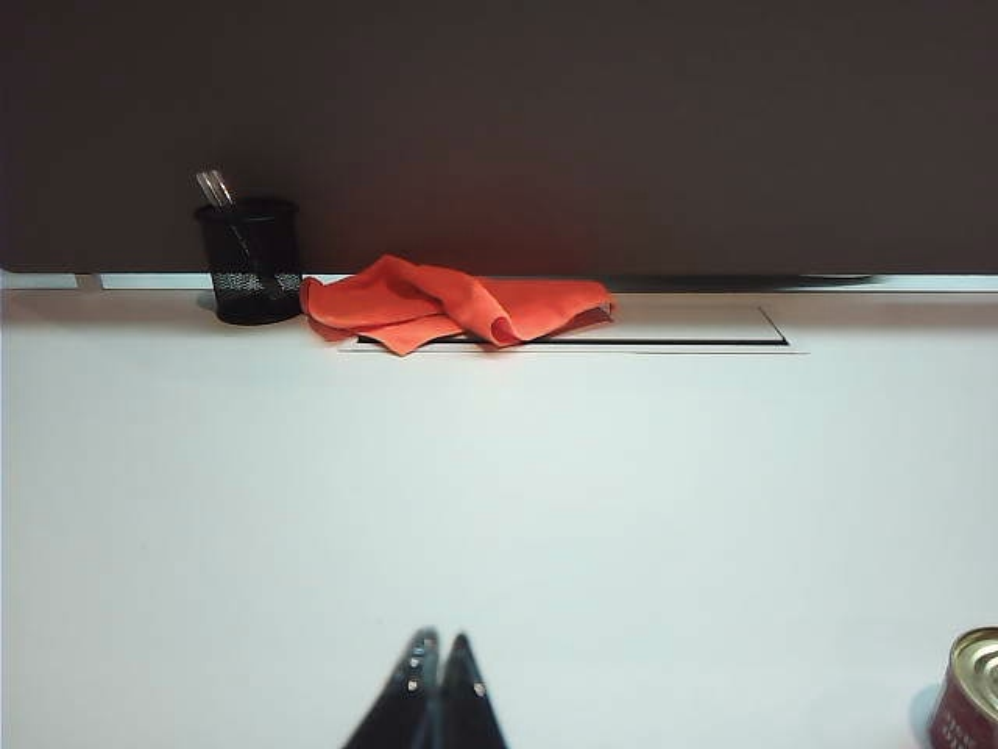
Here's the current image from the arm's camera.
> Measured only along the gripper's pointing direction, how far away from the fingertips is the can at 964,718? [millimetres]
97 millimetres
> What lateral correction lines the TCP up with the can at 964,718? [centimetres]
16.8 centimetres to the right
